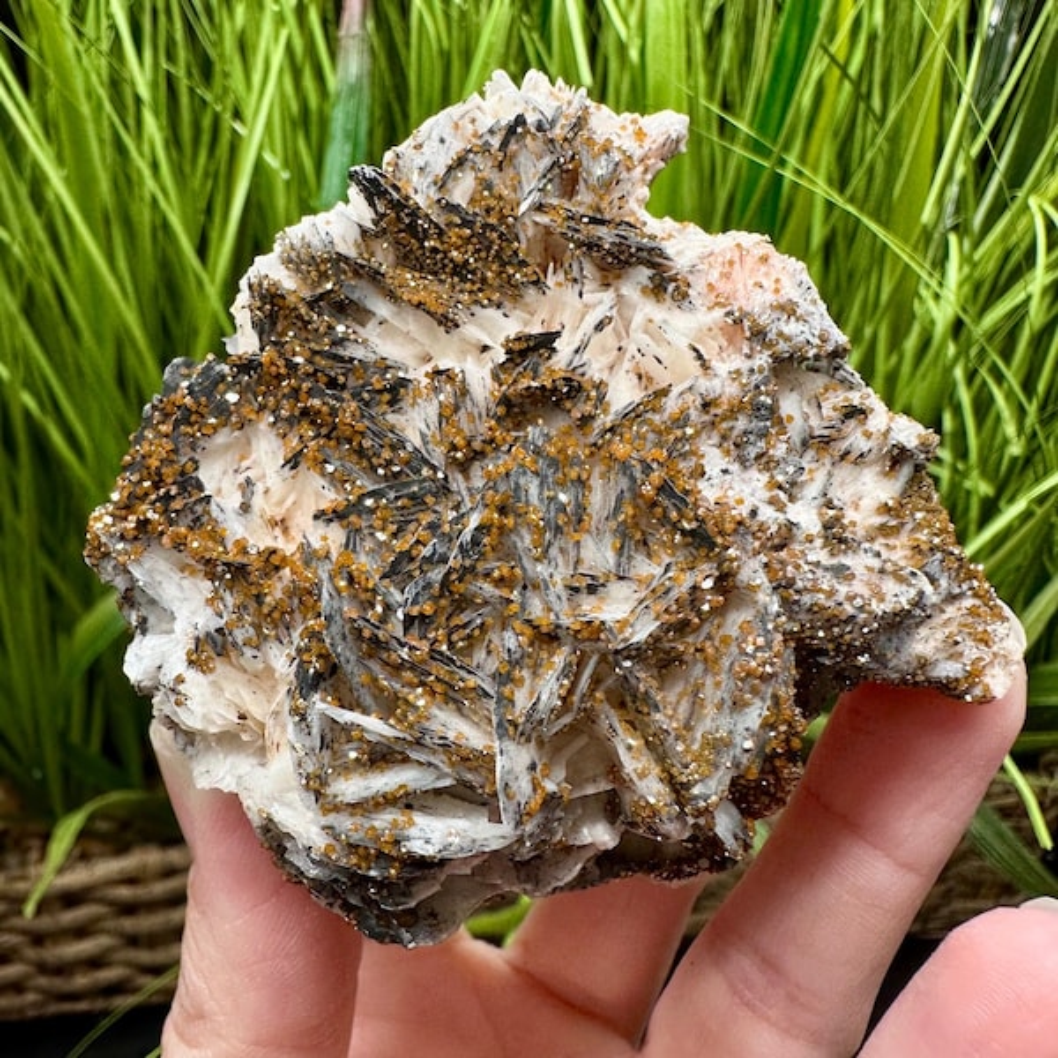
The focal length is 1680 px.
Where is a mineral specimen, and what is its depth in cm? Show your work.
Pixel: (524, 526)
Edges: (136, 639), (919, 427)
Apparent size = √((919 - 136)² + (639 - 427)²) = 811 px
Actual size ≈ 8.0 cm
Distance = focal length × actual size / apparent size = 1680 × 8.0 / 811 = 16.6 cm
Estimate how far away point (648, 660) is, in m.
0.160
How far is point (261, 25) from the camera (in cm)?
22.9
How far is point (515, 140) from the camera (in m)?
0.172
